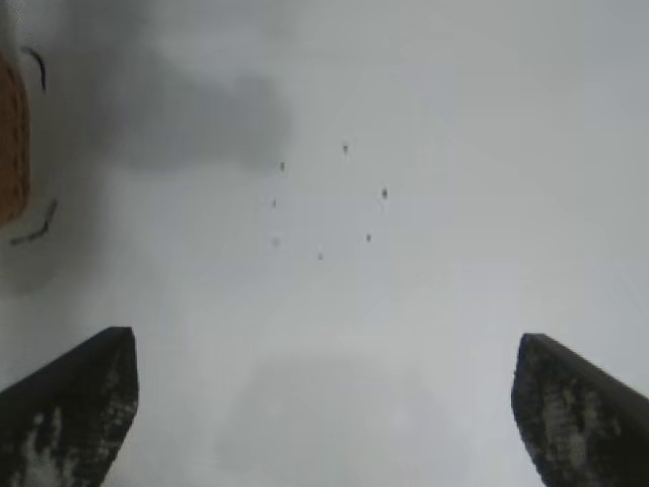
Prompt: what is distance between the spot at (532,354) and the spot at (582,378)
(in centimetres) Return JSON.
Response: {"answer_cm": 1.7}

Prompt: Which is further into the scene, the spot at (532,354) or the spot at (411,150)? Return JSON.
Response: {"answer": "spot at (411,150)"}

Prompt: What's the straight distance from the spot at (411,150) over to the spot at (361,467), in centimetres? Return JSON.
Response: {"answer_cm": 19.3}

